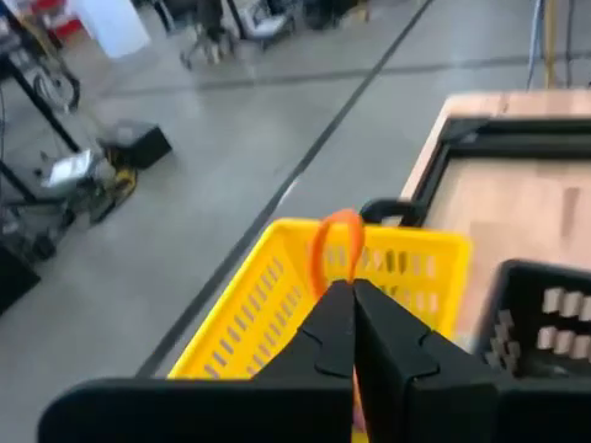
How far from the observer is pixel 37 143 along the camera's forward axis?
3.88 meters

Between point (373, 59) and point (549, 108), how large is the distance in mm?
2877

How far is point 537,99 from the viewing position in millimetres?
563

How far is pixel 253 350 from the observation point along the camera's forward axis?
0.21 meters

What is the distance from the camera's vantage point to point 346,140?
7.728 feet

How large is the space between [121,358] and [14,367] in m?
0.58

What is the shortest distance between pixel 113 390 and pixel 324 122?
8.815 feet

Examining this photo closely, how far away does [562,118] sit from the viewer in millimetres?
496

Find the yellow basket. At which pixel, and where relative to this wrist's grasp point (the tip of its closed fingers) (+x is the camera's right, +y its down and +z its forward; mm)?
[289,295], offset (-19, 24, 126)

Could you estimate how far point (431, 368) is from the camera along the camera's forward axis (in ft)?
0.20

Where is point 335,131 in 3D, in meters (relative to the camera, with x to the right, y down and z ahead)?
(0.253, -0.566, 2.493)

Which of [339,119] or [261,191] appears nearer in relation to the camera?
[261,191]

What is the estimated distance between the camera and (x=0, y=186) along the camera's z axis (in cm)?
295.4

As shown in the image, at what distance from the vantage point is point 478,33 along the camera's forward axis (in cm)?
288.3

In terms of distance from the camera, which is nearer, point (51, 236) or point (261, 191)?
point (261, 191)

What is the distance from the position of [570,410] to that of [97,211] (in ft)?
9.83

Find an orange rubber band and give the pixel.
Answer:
(337, 240)

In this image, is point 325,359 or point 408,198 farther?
point 408,198

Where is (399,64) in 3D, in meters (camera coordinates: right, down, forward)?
(0.777, -1.171, 2.937)
